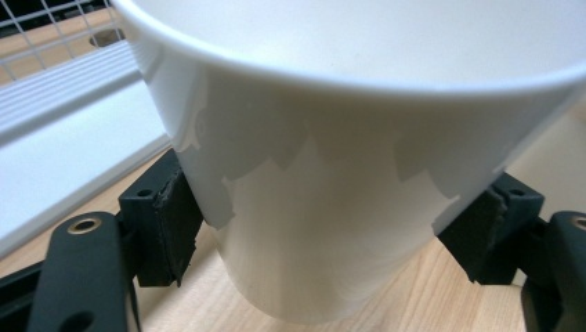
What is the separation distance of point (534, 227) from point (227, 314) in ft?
0.47

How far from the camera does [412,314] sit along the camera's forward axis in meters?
0.16

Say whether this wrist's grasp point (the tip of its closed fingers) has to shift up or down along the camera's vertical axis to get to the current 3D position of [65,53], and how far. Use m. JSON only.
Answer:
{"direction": "up", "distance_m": 0.124}

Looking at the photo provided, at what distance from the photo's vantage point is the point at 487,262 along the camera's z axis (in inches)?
3.00

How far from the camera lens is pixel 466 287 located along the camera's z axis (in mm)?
175

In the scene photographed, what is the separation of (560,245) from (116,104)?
0.28 meters

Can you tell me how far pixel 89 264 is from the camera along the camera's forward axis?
0.06m

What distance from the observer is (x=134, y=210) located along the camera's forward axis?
7.0 centimetres

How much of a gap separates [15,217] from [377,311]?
0.698 feet

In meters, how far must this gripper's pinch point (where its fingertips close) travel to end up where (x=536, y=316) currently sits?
0.07

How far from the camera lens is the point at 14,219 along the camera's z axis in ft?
0.56

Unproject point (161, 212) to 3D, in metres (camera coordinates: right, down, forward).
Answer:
(-0.031, 0.011, 0.070)

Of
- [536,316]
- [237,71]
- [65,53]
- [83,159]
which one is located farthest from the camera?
[65,53]

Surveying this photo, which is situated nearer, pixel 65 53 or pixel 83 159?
pixel 83 159

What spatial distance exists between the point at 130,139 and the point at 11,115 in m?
0.10

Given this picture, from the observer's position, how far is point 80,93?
0.25m

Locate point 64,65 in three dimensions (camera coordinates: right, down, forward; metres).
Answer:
(-0.215, -0.094, 0.279)

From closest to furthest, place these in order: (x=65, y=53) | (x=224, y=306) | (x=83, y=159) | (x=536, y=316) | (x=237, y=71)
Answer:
(x=237, y=71) < (x=536, y=316) < (x=224, y=306) < (x=83, y=159) < (x=65, y=53)

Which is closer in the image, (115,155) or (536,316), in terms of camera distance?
(536,316)

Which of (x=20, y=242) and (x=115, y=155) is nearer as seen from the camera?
(x=20, y=242)

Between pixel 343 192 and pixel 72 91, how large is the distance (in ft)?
0.96

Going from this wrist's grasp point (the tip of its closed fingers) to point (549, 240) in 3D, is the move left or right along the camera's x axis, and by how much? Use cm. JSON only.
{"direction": "right", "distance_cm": 4.8}

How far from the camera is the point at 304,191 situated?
4.7 centimetres

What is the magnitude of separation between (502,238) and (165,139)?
0.708ft

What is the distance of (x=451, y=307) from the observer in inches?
6.56

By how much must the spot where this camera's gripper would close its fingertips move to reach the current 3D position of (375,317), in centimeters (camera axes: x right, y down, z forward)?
(3.4, 8.0, 5.0)

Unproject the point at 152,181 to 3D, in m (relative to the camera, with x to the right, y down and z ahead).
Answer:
(-0.036, 0.004, 0.076)
